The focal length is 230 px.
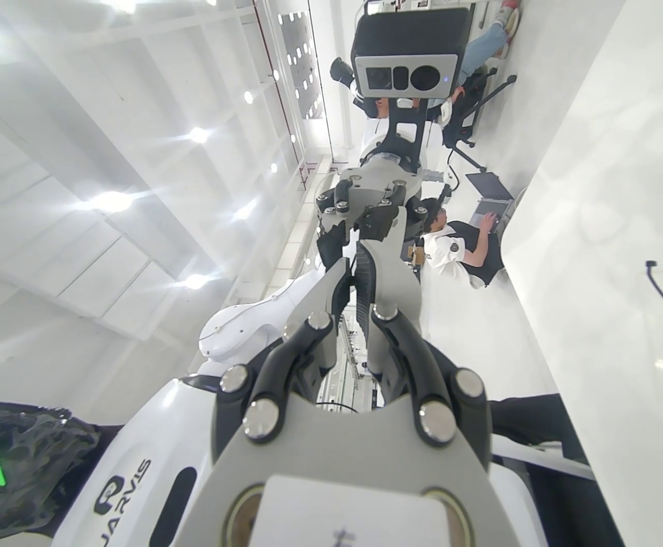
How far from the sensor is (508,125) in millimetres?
1764

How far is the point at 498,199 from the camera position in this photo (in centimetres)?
168.4

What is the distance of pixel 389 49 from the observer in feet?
0.443

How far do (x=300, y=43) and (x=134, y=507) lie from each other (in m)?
7.263

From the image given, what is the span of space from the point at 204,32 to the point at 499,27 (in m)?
4.464

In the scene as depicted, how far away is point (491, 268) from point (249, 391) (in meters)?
1.877

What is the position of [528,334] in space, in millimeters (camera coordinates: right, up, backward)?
(1108, -496, -1447)

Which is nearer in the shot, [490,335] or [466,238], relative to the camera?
[466,238]

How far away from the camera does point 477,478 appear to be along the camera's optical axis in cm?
5.1

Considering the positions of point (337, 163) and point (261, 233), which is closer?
point (261, 233)

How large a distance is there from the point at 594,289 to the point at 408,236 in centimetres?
25.9

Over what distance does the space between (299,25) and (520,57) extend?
5563 mm

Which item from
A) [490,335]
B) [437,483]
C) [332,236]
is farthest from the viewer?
[490,335]

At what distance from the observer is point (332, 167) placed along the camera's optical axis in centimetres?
677.0

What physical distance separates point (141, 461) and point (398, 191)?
0.453 m

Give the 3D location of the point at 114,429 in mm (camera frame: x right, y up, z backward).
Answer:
(-434, -318, -422)

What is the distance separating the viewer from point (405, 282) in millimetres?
100

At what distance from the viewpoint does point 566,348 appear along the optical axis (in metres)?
0.302

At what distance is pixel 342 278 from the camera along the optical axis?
0.109 metres

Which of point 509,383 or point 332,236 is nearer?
point 332,236

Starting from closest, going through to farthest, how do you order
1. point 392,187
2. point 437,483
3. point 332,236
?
1. point 437,483
2. point 332,236
3. point 392,187

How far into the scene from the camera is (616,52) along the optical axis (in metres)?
0.246

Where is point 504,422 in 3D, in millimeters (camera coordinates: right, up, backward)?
(550, -601, -831)
